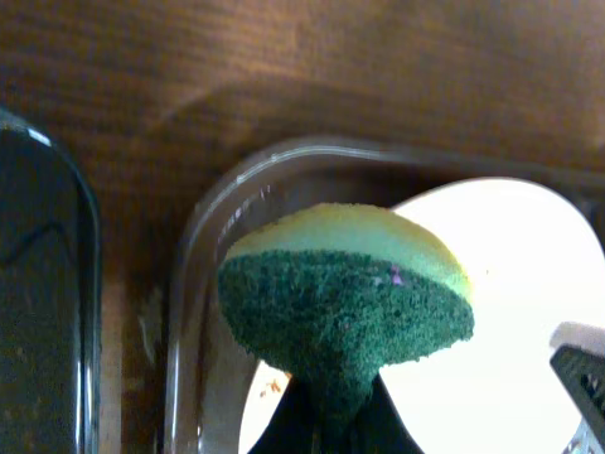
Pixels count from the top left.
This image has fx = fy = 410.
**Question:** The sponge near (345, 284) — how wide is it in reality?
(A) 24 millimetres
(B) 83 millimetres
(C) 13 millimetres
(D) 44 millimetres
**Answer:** D

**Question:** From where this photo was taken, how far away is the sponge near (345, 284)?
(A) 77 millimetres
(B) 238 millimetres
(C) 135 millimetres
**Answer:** A

